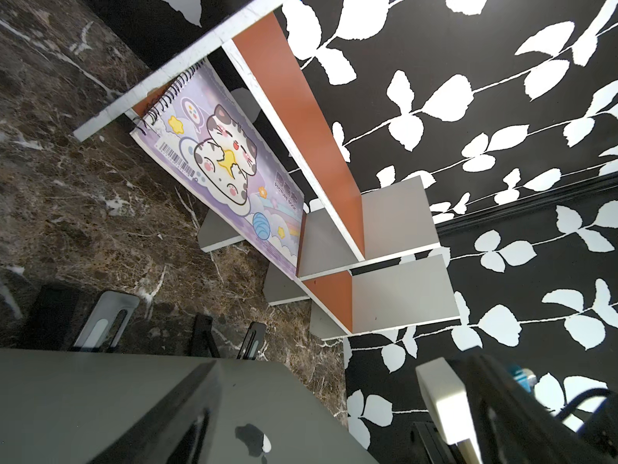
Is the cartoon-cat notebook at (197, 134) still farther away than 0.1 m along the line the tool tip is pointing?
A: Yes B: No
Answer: A
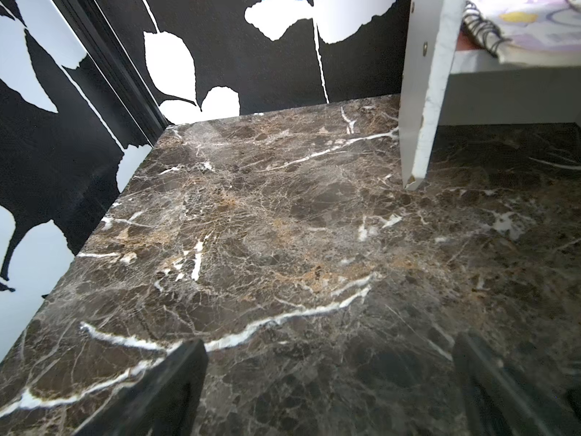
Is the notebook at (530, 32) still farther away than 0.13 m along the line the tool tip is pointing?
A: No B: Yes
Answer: A
